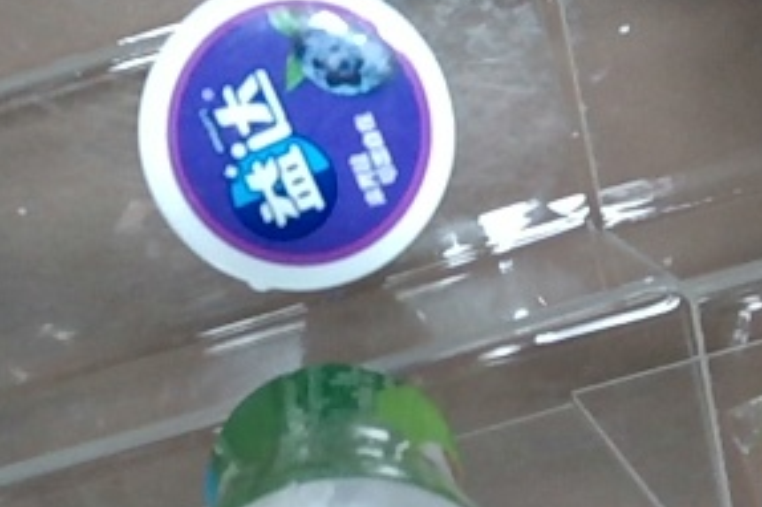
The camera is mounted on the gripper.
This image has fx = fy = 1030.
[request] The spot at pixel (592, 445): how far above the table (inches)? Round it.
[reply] 5 in
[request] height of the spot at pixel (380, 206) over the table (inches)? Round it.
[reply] 7 in
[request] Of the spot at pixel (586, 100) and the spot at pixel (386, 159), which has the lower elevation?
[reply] the spot at pixel (586, 100)
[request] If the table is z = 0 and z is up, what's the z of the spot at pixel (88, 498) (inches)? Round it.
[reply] 6 in
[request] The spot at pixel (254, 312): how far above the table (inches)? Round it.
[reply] 0 in
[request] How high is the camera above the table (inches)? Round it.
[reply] 14 in
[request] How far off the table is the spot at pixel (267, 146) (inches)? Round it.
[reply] 7 in
